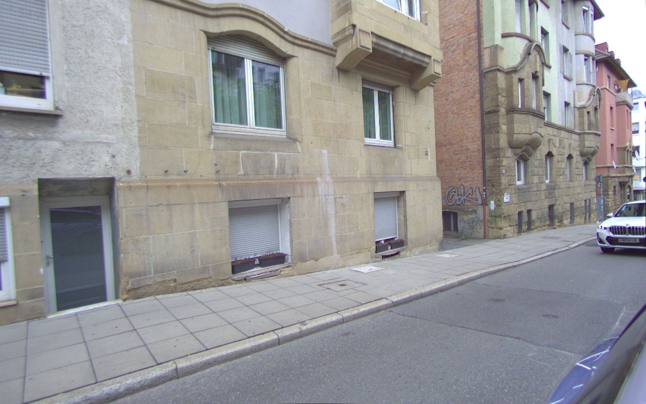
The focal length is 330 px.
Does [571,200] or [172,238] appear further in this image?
[571,200]

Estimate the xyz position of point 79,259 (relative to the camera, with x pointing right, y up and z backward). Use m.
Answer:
(-3.89, -0.96, -5.43)

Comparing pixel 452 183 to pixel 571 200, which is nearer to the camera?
pixel 452 183

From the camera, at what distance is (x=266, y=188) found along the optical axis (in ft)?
22.0

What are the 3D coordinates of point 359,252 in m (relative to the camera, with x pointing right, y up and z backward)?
(1.03, -1.32, -8.44)

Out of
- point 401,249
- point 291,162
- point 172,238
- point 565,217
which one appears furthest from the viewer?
point 565,217

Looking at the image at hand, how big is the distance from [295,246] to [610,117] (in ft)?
112

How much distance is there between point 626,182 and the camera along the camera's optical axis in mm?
32596

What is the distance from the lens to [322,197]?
7656 millimetres

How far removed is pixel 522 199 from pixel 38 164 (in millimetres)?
17077

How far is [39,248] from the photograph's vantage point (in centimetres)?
445

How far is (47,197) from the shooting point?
515 centimetres

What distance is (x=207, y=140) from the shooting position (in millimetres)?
6058

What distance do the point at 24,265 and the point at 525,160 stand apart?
18752mm

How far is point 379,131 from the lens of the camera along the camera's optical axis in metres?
9.55

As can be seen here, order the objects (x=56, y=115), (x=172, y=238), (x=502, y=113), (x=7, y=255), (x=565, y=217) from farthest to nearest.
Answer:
(x=565, y=217) → (x=502, y=113) → (x=172, y=238) → (x=56, y=115) → (x=7, y=255)

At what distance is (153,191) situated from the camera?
5369mm

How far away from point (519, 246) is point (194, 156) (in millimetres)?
11198

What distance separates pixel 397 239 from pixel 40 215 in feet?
26.1

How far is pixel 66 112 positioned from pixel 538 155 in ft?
62.7

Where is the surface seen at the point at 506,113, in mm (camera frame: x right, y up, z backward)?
(8071, 3510, -14376)

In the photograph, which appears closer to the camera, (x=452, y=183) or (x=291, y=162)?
(x=291, y=162)

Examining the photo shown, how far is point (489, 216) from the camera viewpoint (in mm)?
14608
